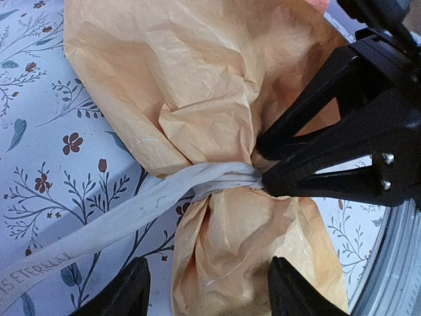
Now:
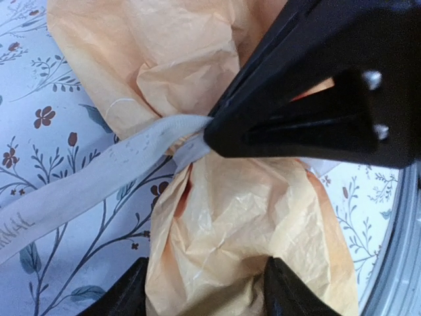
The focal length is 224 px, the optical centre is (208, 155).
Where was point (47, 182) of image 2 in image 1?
[82, 207]
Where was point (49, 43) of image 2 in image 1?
[67, 65]
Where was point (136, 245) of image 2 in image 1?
[165, 257]
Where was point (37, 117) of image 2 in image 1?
[65, 143]
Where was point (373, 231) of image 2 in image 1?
[364, 238]
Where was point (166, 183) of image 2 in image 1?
[188, 203]
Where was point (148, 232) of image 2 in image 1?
[174, 246]
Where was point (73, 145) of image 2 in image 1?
[103, 171]
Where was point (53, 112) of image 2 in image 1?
[81, 139]
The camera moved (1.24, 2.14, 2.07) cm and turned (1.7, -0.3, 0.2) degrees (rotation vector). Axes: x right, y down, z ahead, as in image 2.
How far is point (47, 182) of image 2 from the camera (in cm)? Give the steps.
In image 1: (82, 207)
Lens distortion: too large to triangulate
Depth by eye ~ 10.7 cm
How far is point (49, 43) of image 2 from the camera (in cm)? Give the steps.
In image 1: (67, 65)
Lens distortion: too large to triangulate
Depth by eye ~ 14.0 cm
